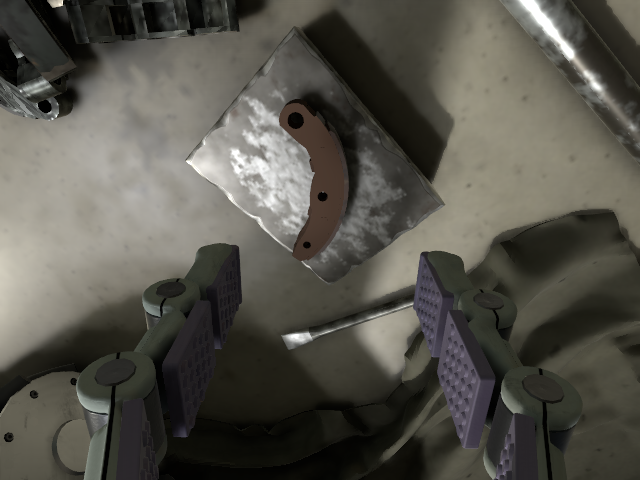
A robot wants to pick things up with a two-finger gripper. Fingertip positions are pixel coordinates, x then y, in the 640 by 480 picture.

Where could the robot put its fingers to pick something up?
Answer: [[289, 181], [369, 176]]

